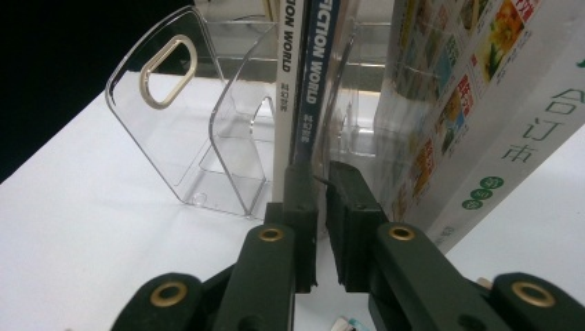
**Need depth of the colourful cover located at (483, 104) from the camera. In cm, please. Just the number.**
9.9

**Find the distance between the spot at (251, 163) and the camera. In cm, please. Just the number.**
27.8

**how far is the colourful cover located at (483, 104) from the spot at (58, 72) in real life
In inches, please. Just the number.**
57.4

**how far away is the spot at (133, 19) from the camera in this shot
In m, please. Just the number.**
1.305

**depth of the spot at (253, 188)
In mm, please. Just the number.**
295

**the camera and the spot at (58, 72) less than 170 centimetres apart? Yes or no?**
yes

